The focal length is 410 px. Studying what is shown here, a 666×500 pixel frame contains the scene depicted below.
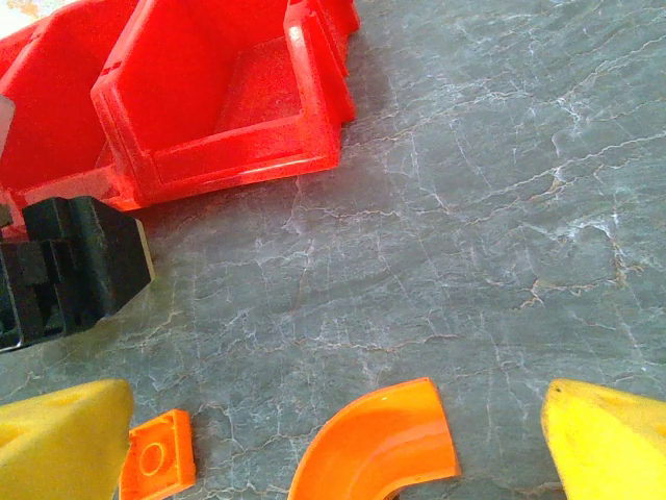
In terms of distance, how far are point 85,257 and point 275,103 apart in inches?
6.32

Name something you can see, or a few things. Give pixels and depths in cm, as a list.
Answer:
- flat orange brick (156, 458): 17.8 cm

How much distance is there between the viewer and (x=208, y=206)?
0.861 feet

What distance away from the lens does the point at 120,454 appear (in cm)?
8.8

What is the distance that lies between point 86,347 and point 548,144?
0.28m

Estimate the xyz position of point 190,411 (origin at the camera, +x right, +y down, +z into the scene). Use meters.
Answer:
(-0.071, 0.080, 0.195)

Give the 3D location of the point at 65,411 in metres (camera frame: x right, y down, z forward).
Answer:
(-0.050, 0.030, 0.073)

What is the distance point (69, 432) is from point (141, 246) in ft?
0.54

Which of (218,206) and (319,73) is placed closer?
(319,73)

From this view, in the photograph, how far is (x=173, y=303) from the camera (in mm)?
233

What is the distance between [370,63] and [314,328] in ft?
0.60

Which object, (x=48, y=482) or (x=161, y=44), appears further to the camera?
(x=161, y=44)

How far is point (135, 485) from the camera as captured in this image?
175mm

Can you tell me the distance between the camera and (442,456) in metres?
0.14

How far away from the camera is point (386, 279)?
19.0 centimetres

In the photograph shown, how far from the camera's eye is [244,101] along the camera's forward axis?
11.83 inches

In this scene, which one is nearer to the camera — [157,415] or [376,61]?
[157,415]

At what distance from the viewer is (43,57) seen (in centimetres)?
30.6
